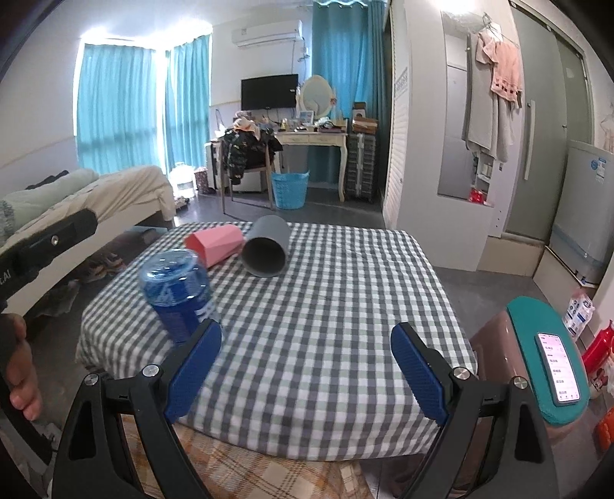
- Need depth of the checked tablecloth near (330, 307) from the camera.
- 30.9 cm
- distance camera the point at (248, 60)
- 210.9 cm
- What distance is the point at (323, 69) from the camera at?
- 204.8 cm
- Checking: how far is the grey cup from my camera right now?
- 41.7 cm
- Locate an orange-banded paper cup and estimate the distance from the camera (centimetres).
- orange-banded paper cup not visible
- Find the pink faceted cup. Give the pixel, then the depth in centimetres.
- (216, 243), 36.4 cm
